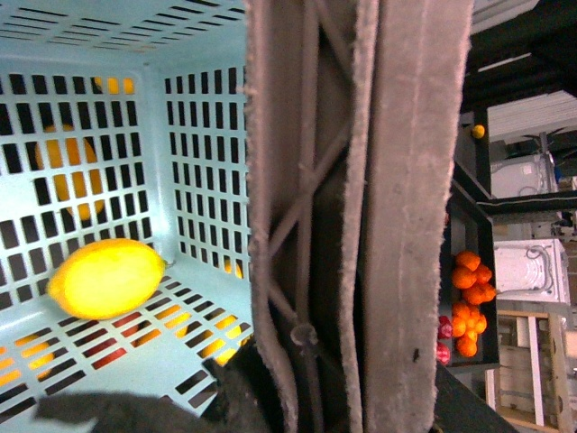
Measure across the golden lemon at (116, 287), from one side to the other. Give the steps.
Physical size ≈ 6.7 cm
Opposite edges: (78, 250), (137, 308)
Size in the image = √((137 - 78)² + (308 - 250)²) = 83 px
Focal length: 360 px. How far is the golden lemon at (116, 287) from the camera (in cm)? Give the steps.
Depth = focal length · physical size / size in the image = 360 · 6.7 / 83 = 29.1 cm
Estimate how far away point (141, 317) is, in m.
0.302
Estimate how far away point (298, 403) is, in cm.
7.7
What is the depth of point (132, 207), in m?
0.341
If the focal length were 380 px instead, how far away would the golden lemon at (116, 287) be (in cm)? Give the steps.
Depth = focal length · physical size / size in the image = 380 · 6.7 / 83 = 30.7 cm
